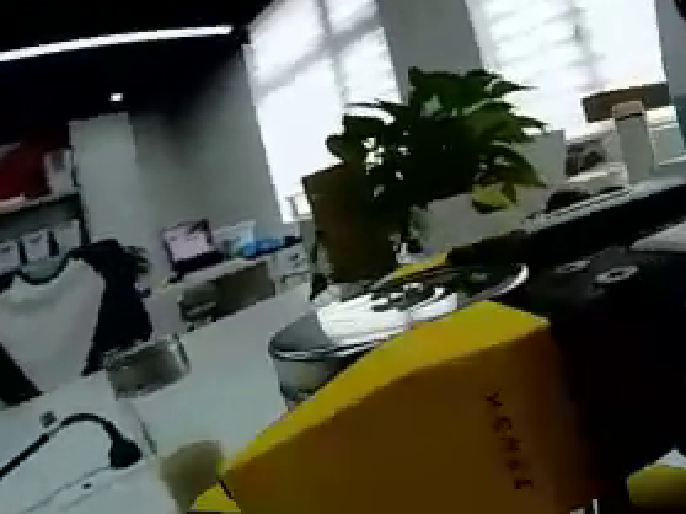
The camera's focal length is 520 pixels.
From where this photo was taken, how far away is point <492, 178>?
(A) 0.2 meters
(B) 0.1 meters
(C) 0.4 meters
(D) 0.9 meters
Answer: D
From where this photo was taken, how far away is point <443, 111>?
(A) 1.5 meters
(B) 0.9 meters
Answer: B
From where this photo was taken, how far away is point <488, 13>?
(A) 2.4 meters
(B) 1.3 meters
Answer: A
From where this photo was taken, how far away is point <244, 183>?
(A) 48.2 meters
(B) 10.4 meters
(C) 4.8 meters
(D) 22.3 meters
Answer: C
